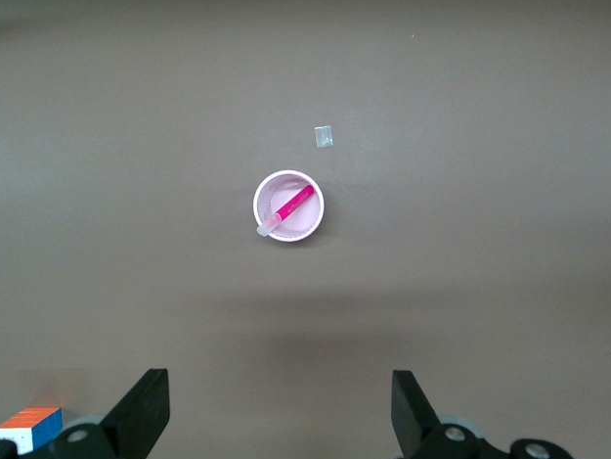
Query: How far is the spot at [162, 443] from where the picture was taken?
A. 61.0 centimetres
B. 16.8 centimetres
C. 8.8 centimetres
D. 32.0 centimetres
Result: A
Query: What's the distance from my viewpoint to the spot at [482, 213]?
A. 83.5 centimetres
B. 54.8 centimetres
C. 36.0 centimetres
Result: B
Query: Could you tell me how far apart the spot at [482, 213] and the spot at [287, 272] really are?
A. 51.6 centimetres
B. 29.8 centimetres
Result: B
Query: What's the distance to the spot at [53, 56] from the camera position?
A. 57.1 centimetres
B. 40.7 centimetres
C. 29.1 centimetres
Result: A
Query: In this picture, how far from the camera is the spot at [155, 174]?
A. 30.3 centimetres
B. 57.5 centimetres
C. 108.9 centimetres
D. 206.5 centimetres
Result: B
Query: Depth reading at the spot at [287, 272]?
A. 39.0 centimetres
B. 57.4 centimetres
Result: B
